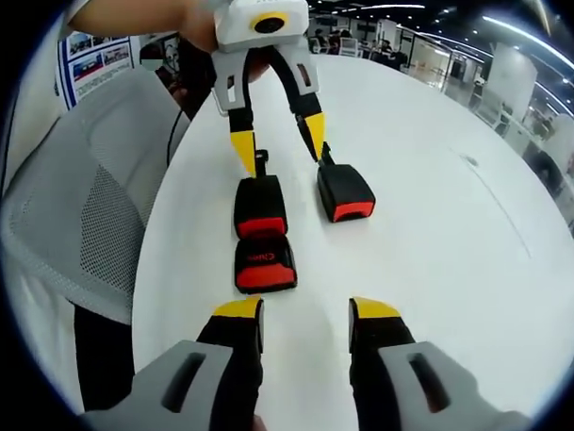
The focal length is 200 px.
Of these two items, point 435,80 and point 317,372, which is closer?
point 317,372

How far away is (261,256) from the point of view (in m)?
0.160

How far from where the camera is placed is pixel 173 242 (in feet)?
0.645

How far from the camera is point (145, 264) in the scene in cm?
17.7

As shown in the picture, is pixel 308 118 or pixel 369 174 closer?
pixel 308 118

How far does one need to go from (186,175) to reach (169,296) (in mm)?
181

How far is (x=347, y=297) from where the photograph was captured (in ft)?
0.522

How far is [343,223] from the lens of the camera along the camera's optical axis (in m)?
0.211

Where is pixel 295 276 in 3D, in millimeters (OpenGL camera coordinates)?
(7, -49, -155)

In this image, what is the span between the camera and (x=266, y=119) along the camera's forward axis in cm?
37.8

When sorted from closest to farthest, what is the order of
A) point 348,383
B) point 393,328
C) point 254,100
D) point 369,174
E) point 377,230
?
point 393,328 < point 348,383 < point 377,230 < point 369,174 < point 254,100

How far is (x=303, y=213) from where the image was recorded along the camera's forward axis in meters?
0.221

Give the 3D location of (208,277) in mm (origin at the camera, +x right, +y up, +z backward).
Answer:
(-74, -58, -172)

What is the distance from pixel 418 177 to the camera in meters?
0.266

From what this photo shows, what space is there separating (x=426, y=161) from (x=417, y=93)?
1.519 ft

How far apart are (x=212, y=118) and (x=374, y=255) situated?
0.421 m

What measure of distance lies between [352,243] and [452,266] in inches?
5.21

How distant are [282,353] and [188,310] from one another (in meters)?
0.091

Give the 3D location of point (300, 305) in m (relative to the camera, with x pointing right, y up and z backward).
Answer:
(0.011, -0.076, -0.157)

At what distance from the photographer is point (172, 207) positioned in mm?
231

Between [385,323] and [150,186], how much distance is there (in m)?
0.368

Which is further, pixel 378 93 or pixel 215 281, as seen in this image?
pixel 378 93

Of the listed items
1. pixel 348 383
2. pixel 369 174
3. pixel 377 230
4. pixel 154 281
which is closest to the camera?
pixel 348 383
